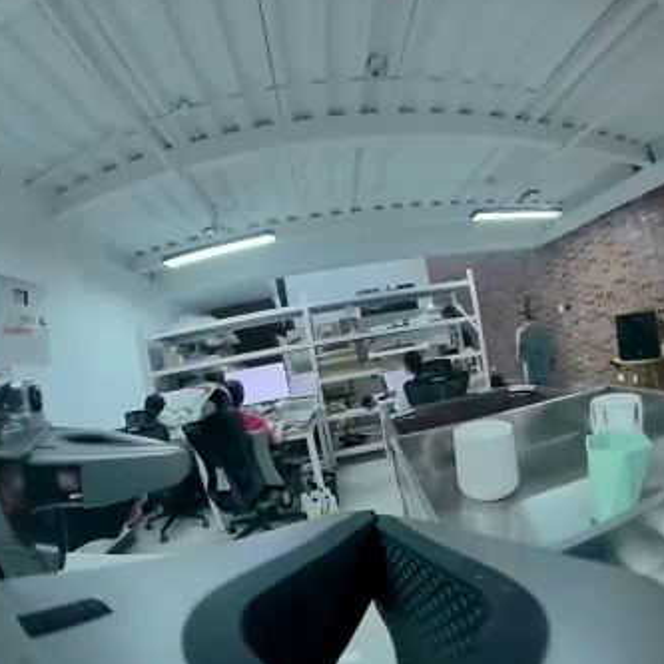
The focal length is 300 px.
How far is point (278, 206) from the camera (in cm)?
278.6
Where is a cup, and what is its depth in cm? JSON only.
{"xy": [615, 471], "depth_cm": 24.7}
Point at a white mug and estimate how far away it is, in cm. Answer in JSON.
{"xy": [487, 457], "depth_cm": 36.6}
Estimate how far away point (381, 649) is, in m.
1.089
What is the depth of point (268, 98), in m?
1.415
